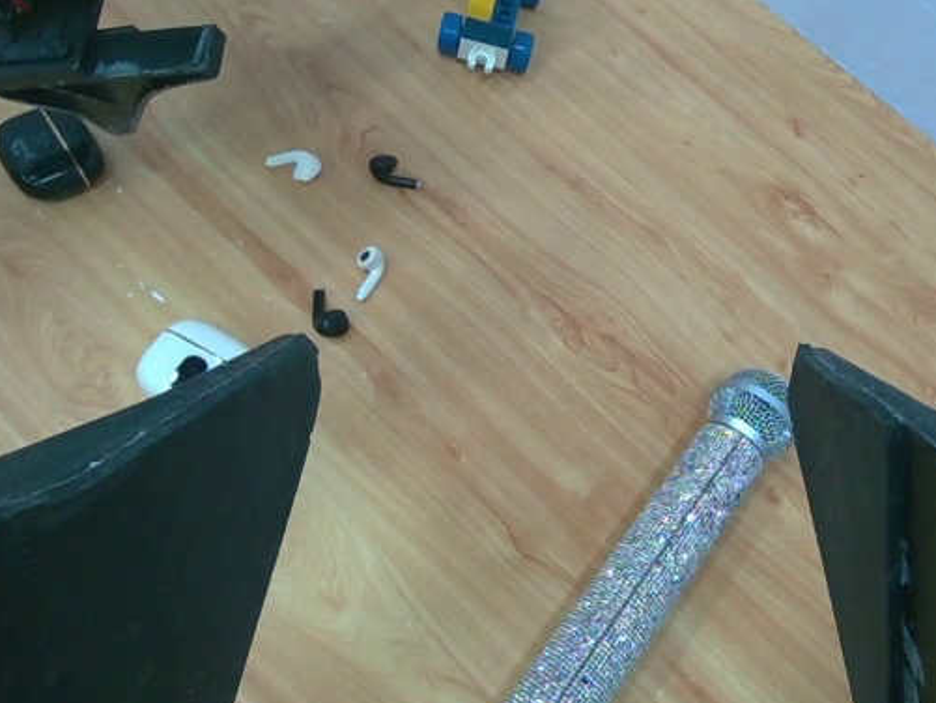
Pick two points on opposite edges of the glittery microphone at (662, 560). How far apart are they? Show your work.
Real size ≈ 3.6 cm
Opposite edges: (626, 536), (690, 579)
Apparent size = √((690 - 626)² + (579 - 536)²) = 77 px
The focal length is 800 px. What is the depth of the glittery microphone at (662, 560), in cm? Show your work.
Distance from the camera = focal length · real size / apparent size = 800 · 3.6 / 77 = 37.4 cm
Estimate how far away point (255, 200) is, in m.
0.460
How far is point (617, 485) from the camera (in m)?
0.437
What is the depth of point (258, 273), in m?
0.441
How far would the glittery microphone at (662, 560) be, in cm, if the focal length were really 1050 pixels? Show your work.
Distance from the camera = focal length · real size / apparent size = 1050 · 3.6 / 77 = 49.1 cm
